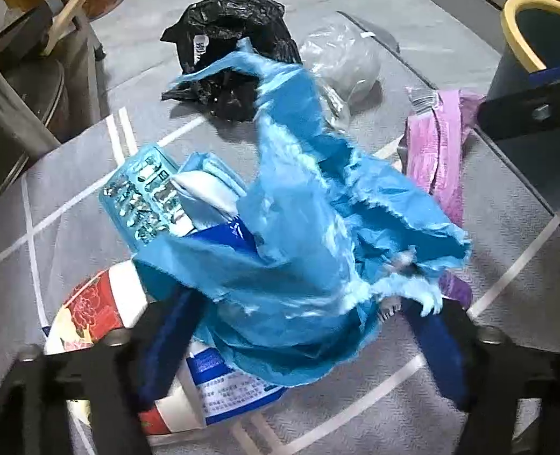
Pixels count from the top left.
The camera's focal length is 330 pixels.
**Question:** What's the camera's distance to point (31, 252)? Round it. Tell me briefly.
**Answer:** 24cm, roughly.

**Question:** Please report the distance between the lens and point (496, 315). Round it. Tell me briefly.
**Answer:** Roughly 18cm.

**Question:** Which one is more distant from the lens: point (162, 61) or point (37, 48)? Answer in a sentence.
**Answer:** That's point (162, 61).

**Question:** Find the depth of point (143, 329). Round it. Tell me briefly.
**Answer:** Depth: 8cm.

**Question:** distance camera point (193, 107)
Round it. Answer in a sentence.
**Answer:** It's 27cm away.

